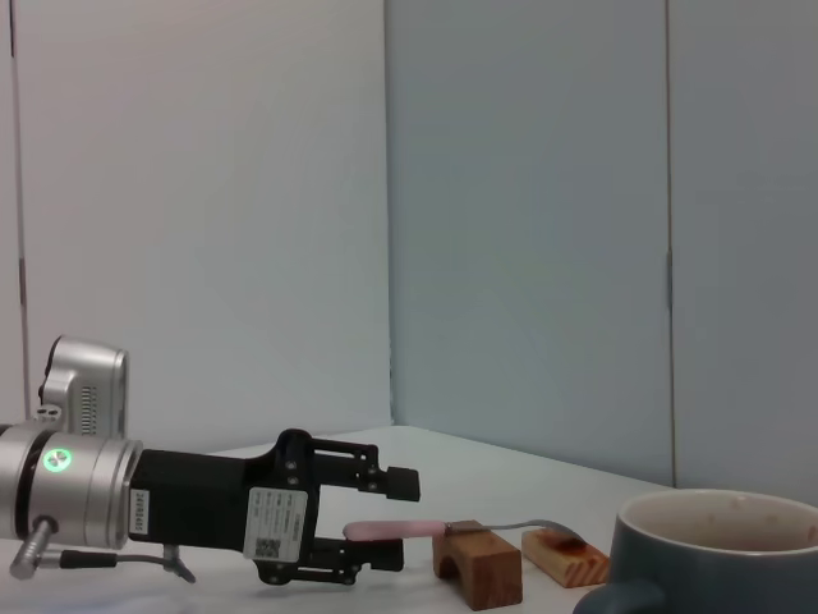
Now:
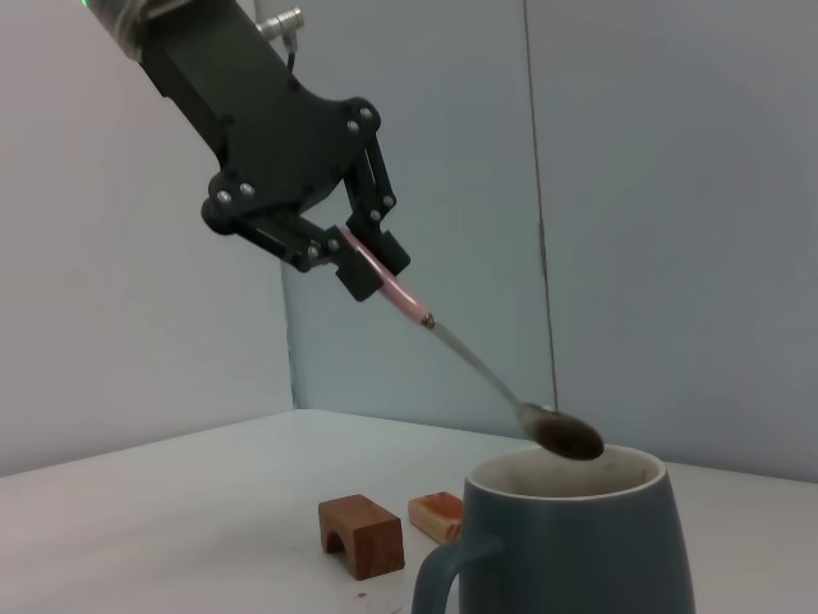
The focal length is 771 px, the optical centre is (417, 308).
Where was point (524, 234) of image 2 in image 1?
[650, 264]
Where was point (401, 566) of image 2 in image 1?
[519, 600]
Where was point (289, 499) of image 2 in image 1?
[394, 517]
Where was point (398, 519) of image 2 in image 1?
[518, 552]
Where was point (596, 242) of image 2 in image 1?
[731, 277]
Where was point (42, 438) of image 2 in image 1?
[153, 432]
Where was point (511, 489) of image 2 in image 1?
[660, 534]
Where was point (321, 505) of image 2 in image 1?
[435, 528]
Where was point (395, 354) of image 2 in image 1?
[500, 378]
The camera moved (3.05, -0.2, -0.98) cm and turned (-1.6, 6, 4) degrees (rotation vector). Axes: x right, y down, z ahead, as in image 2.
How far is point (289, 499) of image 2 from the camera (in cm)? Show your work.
Match in image 1: (394, 517)
Lens distortion: small
With the camera's turn undone = (394, 517) rotated by (1.6, -6, -4) degrees = (327, 499)
Shift in x = 327 - 289 = 38 px
Pixels from centre = 327 - 417 = -90 px
Depth = (focal length × move right - pixels from centre × move ahead) / shift = (771 × 3.05 - (-90) × (-0.98)) / 38 = (2351.55 - 88.2) / 38 = 2263.35 / 38 = 59.6 cm
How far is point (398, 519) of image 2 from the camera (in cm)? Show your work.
Match in image 1: (518, 552)
Lens distortion: small
With the camera's turn undone = (518, 552) rotated by (1.6, -6, -4) degrees = (452, 522)
Shift in x = 452 - 398 = 54 px
Pixels from centre = 452 - 417 = 35 px
Depth = (focal length × move right - pixels from centre × move ahead) / shift = (771 × 3.05 - 35 × (-0.98)) / 54 = (2351.55 - (-34.3)) / 54 = 2385.85 / 54 = 44.2 cm
